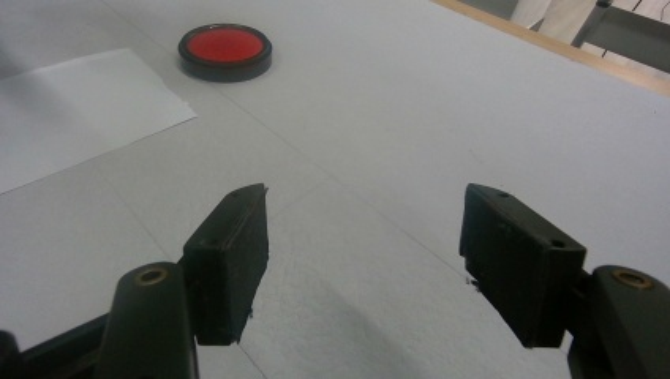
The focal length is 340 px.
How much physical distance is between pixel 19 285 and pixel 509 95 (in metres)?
0.324

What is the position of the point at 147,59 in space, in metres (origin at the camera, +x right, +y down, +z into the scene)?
(-0.141, -0.098, 0.257)

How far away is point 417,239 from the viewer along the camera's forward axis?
17.4 centimetres

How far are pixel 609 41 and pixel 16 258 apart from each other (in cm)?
170.0

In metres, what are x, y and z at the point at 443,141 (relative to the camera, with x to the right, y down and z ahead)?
(0.072, -0.032, 0.228)

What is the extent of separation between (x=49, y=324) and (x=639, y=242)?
28.3cm

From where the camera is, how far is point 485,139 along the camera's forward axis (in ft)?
0.770

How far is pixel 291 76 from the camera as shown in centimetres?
26.2

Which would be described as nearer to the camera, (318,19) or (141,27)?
(141,27)

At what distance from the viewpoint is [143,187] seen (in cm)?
17.8

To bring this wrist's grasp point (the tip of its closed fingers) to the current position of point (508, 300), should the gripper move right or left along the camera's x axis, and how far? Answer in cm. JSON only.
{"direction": "right", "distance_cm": 3.0}

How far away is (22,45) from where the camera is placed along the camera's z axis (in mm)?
252

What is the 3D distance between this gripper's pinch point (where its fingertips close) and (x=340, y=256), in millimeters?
56

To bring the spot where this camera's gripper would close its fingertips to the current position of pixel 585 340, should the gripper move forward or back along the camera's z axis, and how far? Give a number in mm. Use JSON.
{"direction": "back", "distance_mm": 50}

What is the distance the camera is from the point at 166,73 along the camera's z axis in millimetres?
247

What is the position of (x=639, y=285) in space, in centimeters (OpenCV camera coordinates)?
(5.5, 1.7, 6.1)

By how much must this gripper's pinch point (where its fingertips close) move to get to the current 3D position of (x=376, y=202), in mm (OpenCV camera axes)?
(14, 1, 75)

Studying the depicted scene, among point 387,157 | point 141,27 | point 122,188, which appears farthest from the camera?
point 141,27

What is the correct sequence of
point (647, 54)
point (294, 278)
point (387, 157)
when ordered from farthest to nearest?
point (647, 54)
point (387, 157)
point (294, 278)

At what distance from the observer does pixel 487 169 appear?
214 mm

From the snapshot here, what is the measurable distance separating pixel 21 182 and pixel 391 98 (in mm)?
226

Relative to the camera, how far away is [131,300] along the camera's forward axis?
0.190 ft

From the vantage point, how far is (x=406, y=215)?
0.600 feet

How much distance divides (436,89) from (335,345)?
21.2 centimetres

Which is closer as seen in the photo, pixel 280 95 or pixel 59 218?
pixel 59 218

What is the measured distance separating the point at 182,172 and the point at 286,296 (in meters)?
0.092

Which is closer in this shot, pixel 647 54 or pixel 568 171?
pixel 568 171
